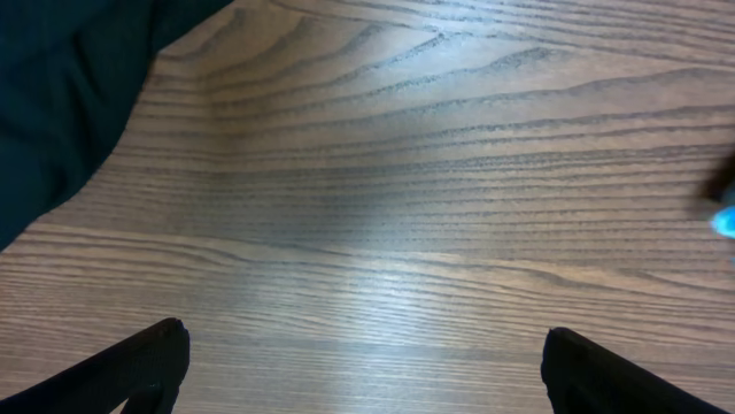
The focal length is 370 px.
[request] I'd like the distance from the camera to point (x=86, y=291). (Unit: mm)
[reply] 227 millimetres.
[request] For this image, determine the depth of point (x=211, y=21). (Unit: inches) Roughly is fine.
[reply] 7 inches.
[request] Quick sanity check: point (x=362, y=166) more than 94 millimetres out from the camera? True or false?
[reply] True.
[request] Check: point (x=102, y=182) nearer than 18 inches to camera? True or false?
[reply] True.
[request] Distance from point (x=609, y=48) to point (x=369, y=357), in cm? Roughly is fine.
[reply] 23 centimetres.
